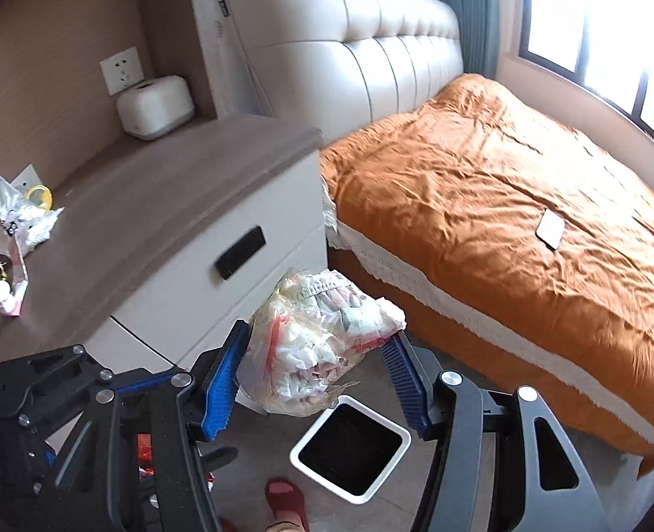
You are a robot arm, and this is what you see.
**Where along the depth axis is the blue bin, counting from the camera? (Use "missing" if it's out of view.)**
missing

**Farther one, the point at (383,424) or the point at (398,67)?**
The point at (398,67).

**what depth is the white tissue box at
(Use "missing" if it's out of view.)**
Roughly 32.4 cm.

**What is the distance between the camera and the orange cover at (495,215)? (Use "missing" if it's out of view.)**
Roughly 61.2 cm.

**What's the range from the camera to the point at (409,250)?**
Roughly 60.5 cm.

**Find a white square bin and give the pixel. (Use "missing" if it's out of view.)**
(350,449)

